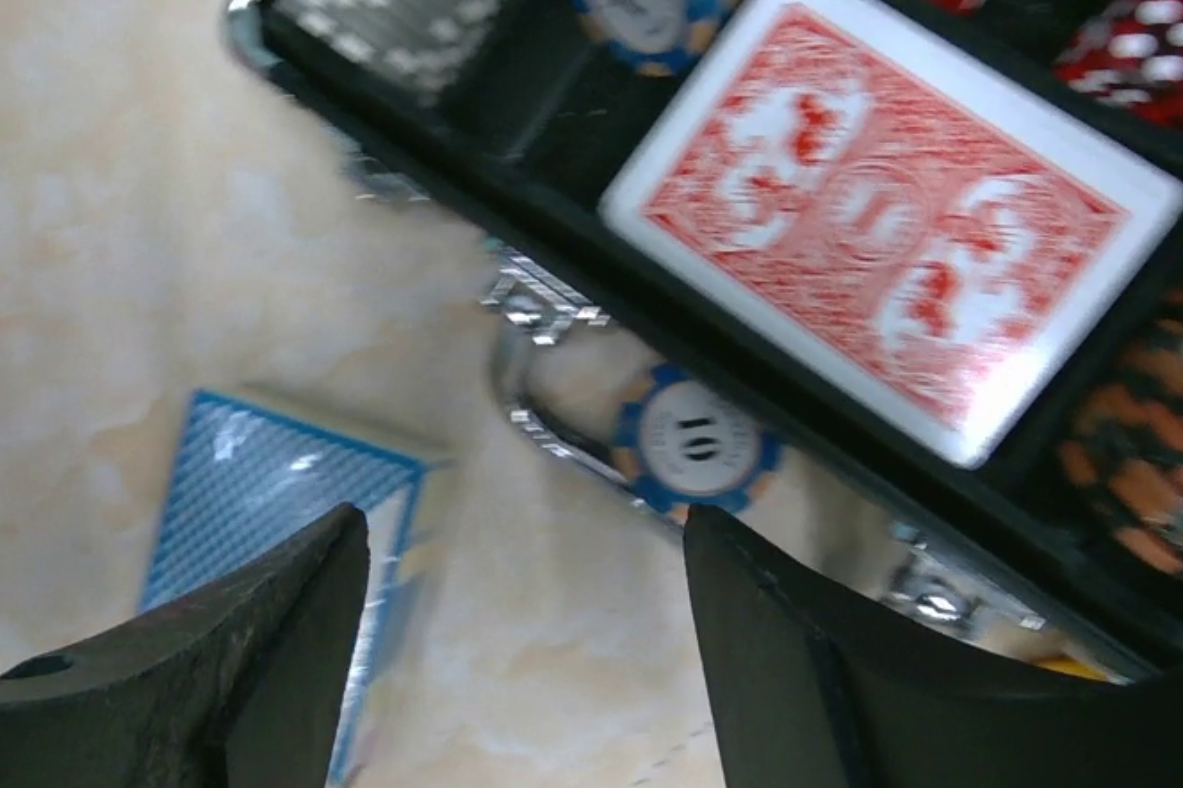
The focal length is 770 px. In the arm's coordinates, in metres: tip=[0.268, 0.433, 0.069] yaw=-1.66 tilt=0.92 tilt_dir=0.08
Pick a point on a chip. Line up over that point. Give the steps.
Chip: pixel (693, 453)
Where the gripper would land: (575, 501)
Offset right in the image ≈ 0.029 m
Offset up in the image ≈ 0.012 m
Image right, in the arm's axes = (cos(yaw), sin(yaw)) = (cos(-1.66), sin(-1.66)) = (-0.089, -0.996)
Image up, in the arm's axes = (-sin(yaw), cos(yaw)) = (0.996, -0.089)
Move = offset right × image right + offset up × image up = 0.029 × (-0.089, -0.996) + 0.012 × (0.996, -0.089) = (0.009, -0.030) m
New position = tip + move = (0.268, 0.433) + (0.009, -0.030) = (0.277, 0.403) m
Length of the move = √(0.009² + (-0.030)²) = 0.031 m
Lined up already (within 0.02 m)? 0.031 ≥ 0.02, so no
